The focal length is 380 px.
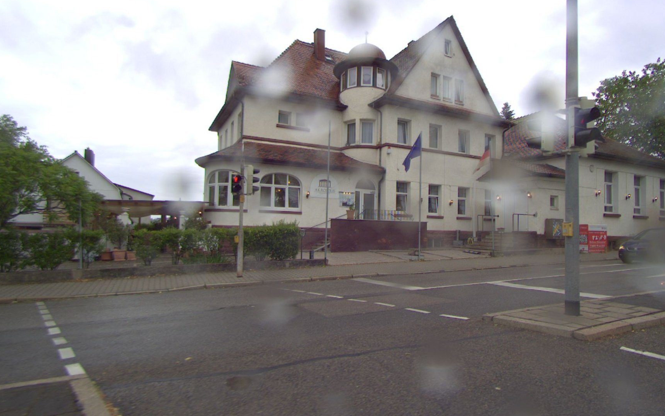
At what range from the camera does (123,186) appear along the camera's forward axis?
141 feet

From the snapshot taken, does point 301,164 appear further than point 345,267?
Yes

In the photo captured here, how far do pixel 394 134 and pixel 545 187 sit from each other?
27.9 ft

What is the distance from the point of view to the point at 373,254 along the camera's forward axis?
1611cm

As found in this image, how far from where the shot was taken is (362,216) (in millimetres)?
18850

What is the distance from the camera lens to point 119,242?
645 inches

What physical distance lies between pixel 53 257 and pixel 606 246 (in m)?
26.2

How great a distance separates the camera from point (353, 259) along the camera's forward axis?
14.9 m

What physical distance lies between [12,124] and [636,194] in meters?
63.1

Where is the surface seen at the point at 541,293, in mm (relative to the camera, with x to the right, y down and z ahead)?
(4277, 1674, 7771)

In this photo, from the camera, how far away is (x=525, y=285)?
29.1 feet

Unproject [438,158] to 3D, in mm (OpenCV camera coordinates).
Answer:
(6398, -2867, 23034)

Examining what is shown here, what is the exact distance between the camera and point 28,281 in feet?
32.6

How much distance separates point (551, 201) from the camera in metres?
20.8

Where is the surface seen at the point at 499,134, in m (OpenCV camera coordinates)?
(11.23, -4.71, 25.53)

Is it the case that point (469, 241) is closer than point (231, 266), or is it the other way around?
point (231, 266)

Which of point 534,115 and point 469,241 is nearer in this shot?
point 534,115

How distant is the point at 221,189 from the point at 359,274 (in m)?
11.8

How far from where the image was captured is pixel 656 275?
10.2 m

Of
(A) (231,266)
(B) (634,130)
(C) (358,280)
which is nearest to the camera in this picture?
(C) (358,280)

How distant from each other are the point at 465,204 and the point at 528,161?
4.42 m

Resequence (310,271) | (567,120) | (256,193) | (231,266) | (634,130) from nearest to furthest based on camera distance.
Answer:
(567,120) < (310,271) < (231,266) < (256,193) < (634,130)

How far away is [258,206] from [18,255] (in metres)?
9.63
